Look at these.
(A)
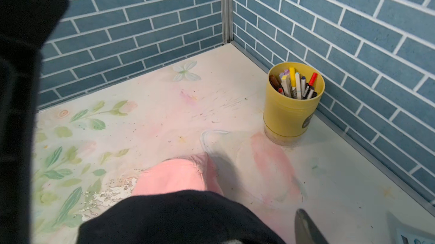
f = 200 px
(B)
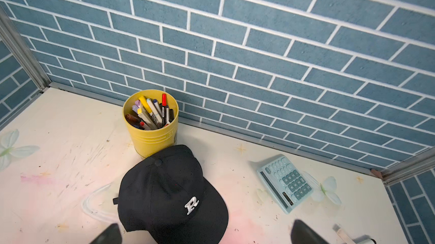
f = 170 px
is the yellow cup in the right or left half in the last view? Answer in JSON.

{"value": "left"}

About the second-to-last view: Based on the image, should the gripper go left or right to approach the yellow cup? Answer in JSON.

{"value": "right"}

